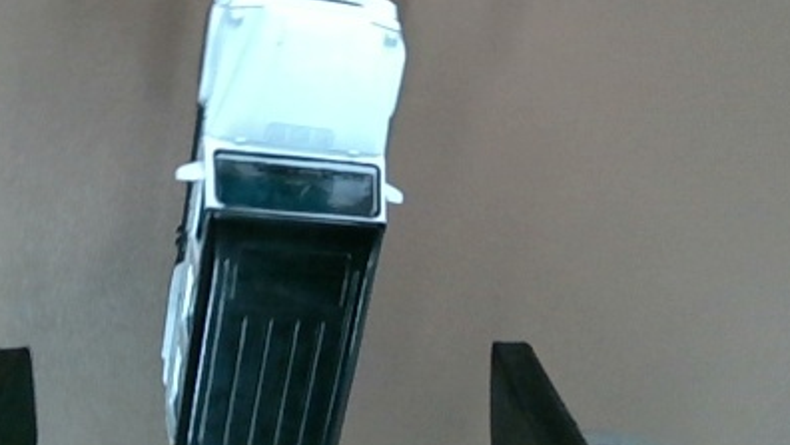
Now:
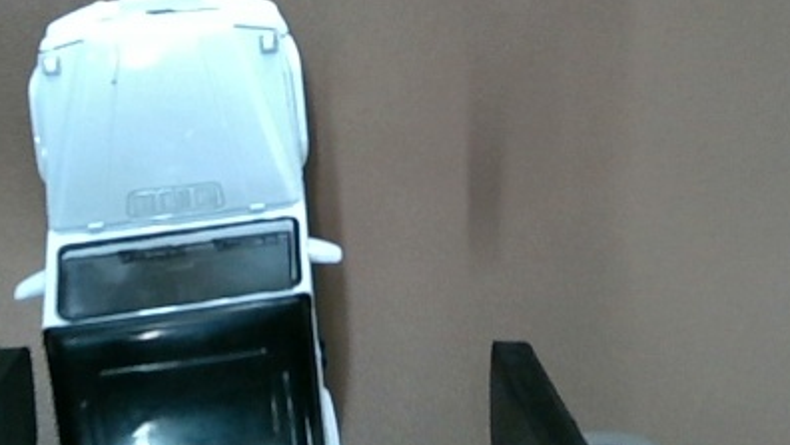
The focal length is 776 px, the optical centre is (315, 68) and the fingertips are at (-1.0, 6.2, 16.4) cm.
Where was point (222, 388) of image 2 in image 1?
[313, 271]
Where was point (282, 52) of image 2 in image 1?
[396, 48]
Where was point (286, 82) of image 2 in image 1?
[393, 70]
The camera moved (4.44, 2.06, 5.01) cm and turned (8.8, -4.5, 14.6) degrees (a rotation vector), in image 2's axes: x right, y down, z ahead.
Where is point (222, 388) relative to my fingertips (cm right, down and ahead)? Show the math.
In image 1: (313, 271)
Lens distortion: small
Corrected for the turn = (313, 271) rotated by (-8.8, 4.5, -14.6) degrees = (445, 391)
Shift in x = 445 − 222 = 223 px
Pixels from centre = 445 − 315 = 130 px
Depth = (focal length × move right − pixels from centre × move ahead) / shift = (776 × 4.44 − 130 × 5.01) / 223 = (3445.44 − 651.3) / 223 = 2794.14 / 223 = 12.5 cm
Right of the camera = (x − centre x) × depth / focal length = (222 − 315) × 12.5 / 776 = -1.5 cm
Down from the camera = (y − centre y) × depth / focal length = (388 − 68) × 12.5 / 776 = 5.2 cm
Offset = (right, down, depth) − fingertips = (-1.5, 5.2, 12.5) − (-1.0, 6.2, 16.4) = (-0.5, -1.0, -3.9) cm
Would closing now pinch that exact spot? maybe
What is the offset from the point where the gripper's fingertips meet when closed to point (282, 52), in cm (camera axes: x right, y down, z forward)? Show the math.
In image 1: (396, 48)
Lens distortion: small
Corrected for the turn = (396, 48) rotated by (-8.8, 4.5, -14.6) degrees = (466, 139)
Shift in x = 466 − 282 = 184 px
Pixels from centre = 466 − 315 = 151 px
Depth = (focal length × move right − pixels from centre × move ahead) / shift = (776 × 4.44 − 151 × 5.01) / 184 = (3445.44 − 756.51) / 184 = 2688.93 / 184 = 14.6 cm
Right of the camera = (x − centre x) × depth / focal length = (282 − 315) × 14.6 / 776 = -0.6 cm
Down from the camera = (y − centre y) × depth / focal length = (52 − 68) × 14.6 / 776 = -0.3 cm
Offset = (right, down, depth) − fingertips = (-0.6, -0.3, 14.6) − (-1.0, 6.2, 16.4) = (0.4, -6.5, -1.8) cm
Would closing now pinch that exact spot? no
